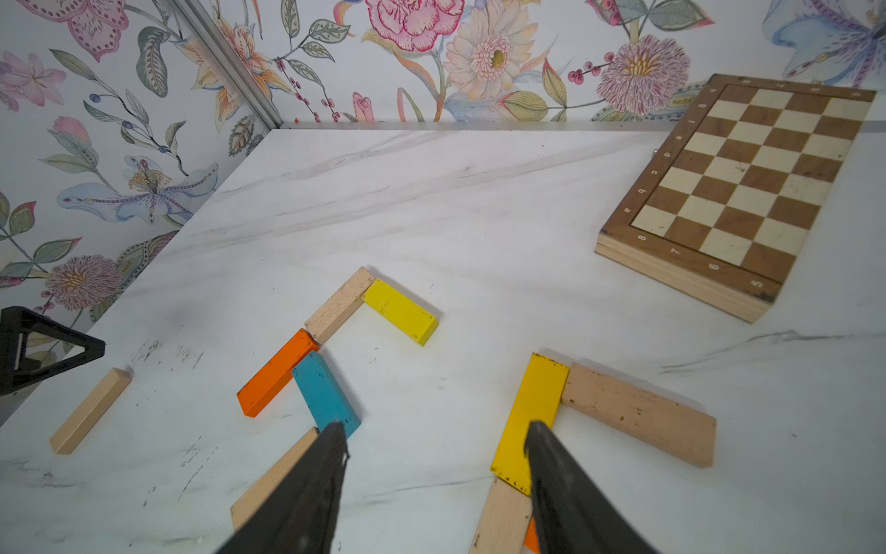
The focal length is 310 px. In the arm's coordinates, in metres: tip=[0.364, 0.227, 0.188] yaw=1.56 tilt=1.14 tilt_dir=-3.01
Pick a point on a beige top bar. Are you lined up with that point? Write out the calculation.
Beige top bar: pixel (637, 414)
Where the gripper would land if lowered vertically: (500, 487)
Offset right in the image ≈ 0.101 m
Offset up in the image ≈ 0.038 m
Image right, in the arm's axes = (cos(yaw), sin(yaw)) = (cos(1.56), sin(1.56)) = (0.011, 1.000)
Image up, in the arm's axes = (-sin(yaw), cos(yaw)) = (-1.000, 0.011)
Move = offset right × image right + offset up × image up = 0.101 × (0.011, 1.000) + 0.038 × (-1.000, 0.011) = (-0.037, 0.101) m
Goal = tip + move = (0.364, 0.227) + (-0.037, 0.101) = (0.327, 0.328) m
Length of the move = √((-0.037)² + 0.101²) = 0.108 m
Lined up (within 0.02 m)? 0.108 ≥ 0.02, so no
